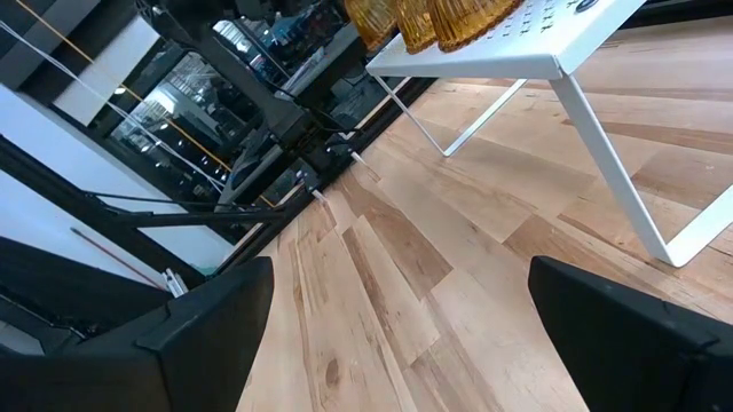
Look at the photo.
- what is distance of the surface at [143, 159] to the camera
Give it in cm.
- approximately 328.9 cm
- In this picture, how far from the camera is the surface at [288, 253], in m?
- approximately 0.661 m
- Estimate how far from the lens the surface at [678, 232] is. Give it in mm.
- approximately 223 mm
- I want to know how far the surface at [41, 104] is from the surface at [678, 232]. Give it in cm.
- approximately 405.6 cm
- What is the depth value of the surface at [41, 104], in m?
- approximately 2.979 m
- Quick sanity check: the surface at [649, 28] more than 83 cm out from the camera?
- no
